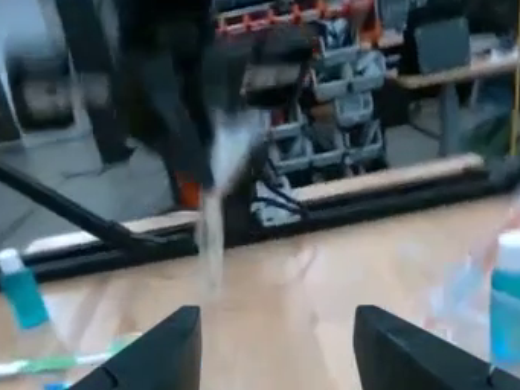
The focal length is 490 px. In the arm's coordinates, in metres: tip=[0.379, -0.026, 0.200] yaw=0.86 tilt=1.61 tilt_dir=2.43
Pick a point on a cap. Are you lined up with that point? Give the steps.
Cap: at (517, 259)
Where the gripper would land if lowered vertically: below the image
Offset right in the image: about 0.163 m
Offset up in the image: about 0.204 m
Image right, in the arm's axes = (cos(yaw), sin(yaw)) = (cos(0.86), sin(0.86)) = (0.652, 0.758)
Image up, in the arm's axes = (-sin(yaw), cos(yaw)) = (-0.758, 0.652)
Move = offset right * image right + offset up * image up = 0.163 * (0.652, 0.758) + 0.204 * (-0.758, 0.652) = (-0.048, 0.257) m
Target = tip + move = (0.379, -0.026) + (-0.048, 0.257) = (0.331, 0.231) m
Length of the move = sqrt((-0.048)^2 + 0.257^2) = 0.261 m
Lined up (within 0.02 m)? 0.261 >= 0.02, so no
